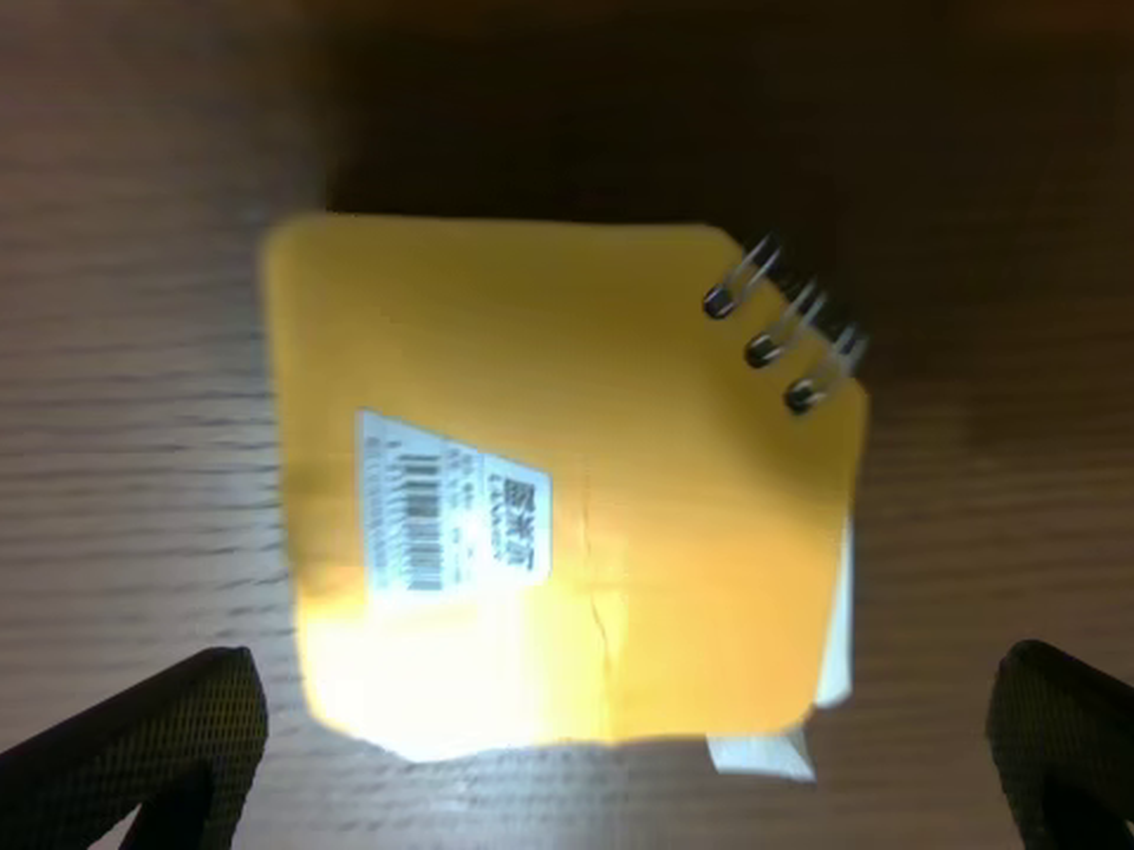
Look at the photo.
### Before I do anything, I need to know how wide the yellow notepad near (x=568, y=494) is. (in centimetres) Roughly is fine.
approximately 8 cm

### From where this photo was taken, how far away is the yellow notepad near (x=568, y=494), in centimetres? Roughly is fine.
approximately 10 cm

